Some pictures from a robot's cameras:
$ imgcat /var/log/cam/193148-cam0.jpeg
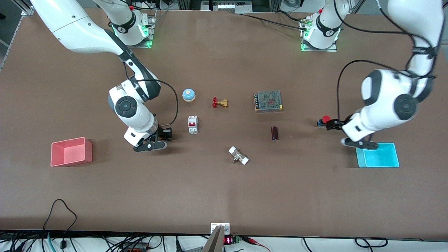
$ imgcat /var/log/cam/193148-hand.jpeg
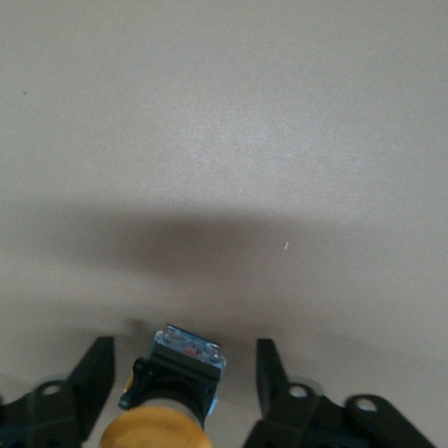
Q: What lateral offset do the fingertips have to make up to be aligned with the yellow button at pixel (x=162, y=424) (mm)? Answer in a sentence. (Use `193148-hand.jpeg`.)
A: I need to move sideways to line up with the yellow button at pixel (x=162, y=424), and the move is 5 millimetres to the left.
